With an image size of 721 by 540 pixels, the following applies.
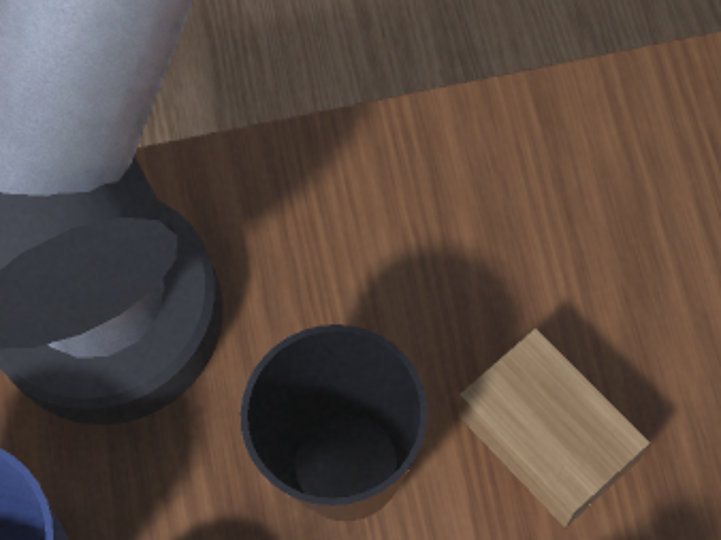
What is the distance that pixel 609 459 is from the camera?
57.0cm

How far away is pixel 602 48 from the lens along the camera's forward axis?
57.43 inches

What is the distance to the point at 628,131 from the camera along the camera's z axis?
671 millimetres

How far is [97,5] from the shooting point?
15.39 inches

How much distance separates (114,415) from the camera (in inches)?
23.85

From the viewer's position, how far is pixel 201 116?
144.9cm

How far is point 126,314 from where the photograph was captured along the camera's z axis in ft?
1.88

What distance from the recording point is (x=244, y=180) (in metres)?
0.67
